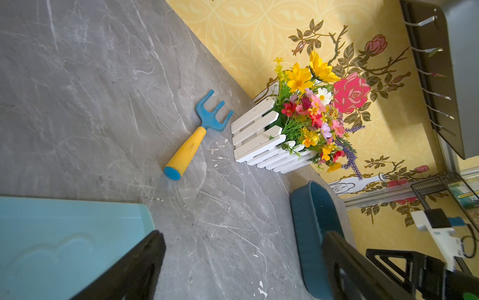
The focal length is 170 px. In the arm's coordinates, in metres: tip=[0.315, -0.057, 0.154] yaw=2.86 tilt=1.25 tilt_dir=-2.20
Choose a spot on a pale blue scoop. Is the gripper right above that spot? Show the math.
Pale blue scoop: pixel (65, 233)
Spot straight below the gripper: (142, 258)
Offset right in the picture ≈ -0.071 m
Offset up in the picture ≈ 0.014 m
Picture right, in the arm's axes = (cos(yaw), sin(yaw)) = (cos(2.86), sin(2.86)) = (-0.961, 0.278)
Picture up, in the arm's axes = (-sin(yaw), cos(yaw)) = (-0.278, -0.961)
Move = offset right * picture right + offset up * picture up = -0.071 * (-0.961, 0.278) + 0.014 * (-0.278, -0.961) = (0.064, -0.033) m
Goal = tip + move = (0.315, -0.057) + (0.064, -0.033) = (0.379, -0.090) m
Length of the move = sqrt(0.064^2 + (-0.033)^2) = 0.072 m
Lined up (within 0.02 m)? 0.072 >= 0.02, so no
